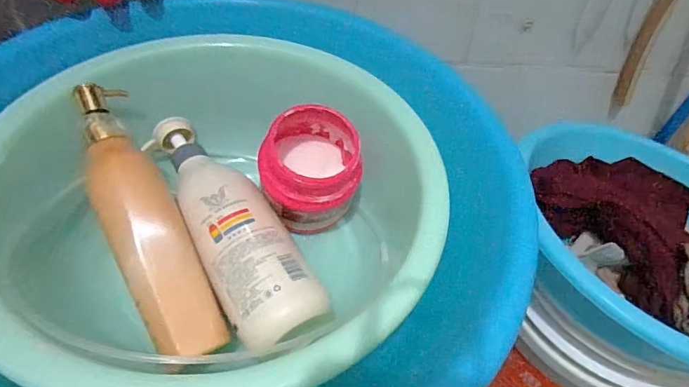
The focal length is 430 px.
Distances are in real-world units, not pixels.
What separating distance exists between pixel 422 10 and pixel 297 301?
0.373 m

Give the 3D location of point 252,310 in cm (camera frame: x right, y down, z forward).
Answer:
(-6.9, 9.1, 33.5)

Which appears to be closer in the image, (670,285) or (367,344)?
(367,344)

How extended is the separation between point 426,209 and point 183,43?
11.30 inches

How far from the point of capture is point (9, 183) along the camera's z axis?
33.8 centimetres

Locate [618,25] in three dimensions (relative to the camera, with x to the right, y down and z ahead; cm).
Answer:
(35.1, -21.4, 52.8)

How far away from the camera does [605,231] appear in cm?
49.7

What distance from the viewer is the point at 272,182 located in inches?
15.71

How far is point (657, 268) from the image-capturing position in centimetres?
44.4

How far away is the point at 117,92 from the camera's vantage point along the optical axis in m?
0.411

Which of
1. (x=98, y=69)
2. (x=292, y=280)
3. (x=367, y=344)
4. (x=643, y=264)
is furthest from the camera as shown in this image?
(x=643, y=264)

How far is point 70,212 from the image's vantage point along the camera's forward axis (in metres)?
0.393

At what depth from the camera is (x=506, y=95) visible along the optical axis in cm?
59.1

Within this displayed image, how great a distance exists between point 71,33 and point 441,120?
1.152 ft

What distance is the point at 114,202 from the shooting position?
345 mm

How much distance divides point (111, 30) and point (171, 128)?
0.104 m

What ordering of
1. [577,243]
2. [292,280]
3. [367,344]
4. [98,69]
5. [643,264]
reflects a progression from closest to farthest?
[367,344] < [292,280] < [98,69] < [643,264] < [577,243]

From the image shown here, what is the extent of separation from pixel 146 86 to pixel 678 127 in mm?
708

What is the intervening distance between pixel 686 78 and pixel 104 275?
2.498ft

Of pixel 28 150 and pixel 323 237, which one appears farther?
pixel 323 237

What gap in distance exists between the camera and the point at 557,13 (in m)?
0.522

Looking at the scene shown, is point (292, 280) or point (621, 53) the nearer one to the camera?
point (292, 280)

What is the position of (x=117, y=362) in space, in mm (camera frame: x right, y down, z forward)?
(-131, 99, 259)
